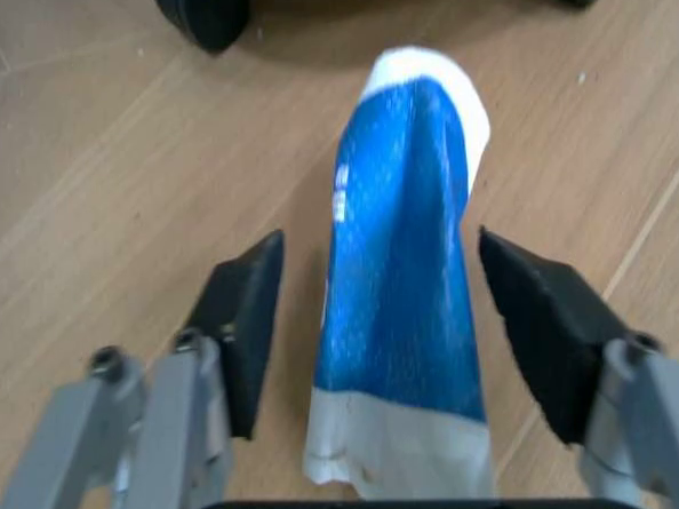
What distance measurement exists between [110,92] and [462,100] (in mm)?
275

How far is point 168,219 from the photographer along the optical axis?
0.770 feet

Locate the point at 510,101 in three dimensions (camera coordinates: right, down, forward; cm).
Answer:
(9.5, -6.4, 20.4)

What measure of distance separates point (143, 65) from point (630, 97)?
1.073 feet

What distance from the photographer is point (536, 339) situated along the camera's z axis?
0.326 ft

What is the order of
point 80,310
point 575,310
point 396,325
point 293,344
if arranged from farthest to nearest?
1. point 80,310
2. point 293,344
3. point 396,325
4. point 575,310

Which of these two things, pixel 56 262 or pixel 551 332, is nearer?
pixel 551 332

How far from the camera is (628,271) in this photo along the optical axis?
16.2 cm

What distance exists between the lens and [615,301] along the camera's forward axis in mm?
160

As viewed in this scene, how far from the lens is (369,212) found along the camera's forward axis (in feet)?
0.47

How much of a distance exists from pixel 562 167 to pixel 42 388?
0.30 meters

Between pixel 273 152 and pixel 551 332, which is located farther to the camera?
pixel 273 152

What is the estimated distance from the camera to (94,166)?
268 millimetres

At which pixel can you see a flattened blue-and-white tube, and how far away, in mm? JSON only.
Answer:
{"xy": [401, 275], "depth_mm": 135}

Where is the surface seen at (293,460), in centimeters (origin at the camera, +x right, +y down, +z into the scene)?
(-2.1, 7.0, 17.0)

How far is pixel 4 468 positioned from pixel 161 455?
0.708ft

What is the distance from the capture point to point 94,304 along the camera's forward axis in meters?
0.23

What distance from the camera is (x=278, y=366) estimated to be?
0.19 m
